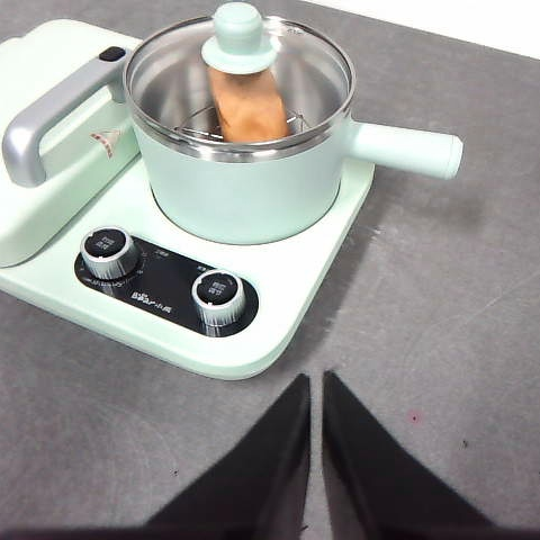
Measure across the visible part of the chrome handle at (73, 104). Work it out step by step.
Actual size ≈ 12.8 cm
Opposite edges: (8, 170), (127, 51)
Size in the image = sqrt((127 - 8)^2 + (170 - 51)^2) = 168 px
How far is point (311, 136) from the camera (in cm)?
31.6
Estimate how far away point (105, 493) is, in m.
0.318
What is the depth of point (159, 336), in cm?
32.4
